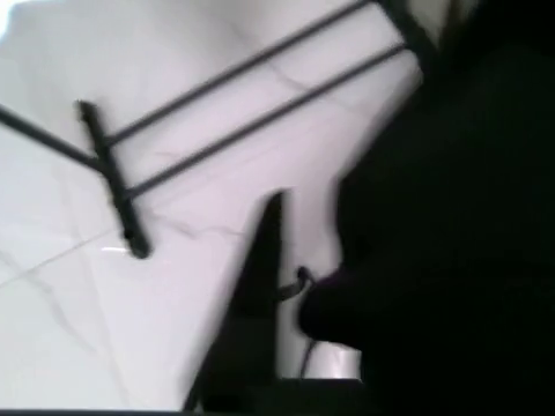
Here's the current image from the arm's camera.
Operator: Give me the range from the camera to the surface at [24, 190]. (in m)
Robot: 0.859 m.
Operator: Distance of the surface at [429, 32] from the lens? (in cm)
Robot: 77.8 cm.
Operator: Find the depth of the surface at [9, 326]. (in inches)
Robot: 31.1 in.
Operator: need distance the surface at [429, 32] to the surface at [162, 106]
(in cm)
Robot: 59.5 cm.
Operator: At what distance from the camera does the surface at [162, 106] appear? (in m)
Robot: 0.853 m.
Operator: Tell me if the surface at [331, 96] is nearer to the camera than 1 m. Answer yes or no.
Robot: Yes.
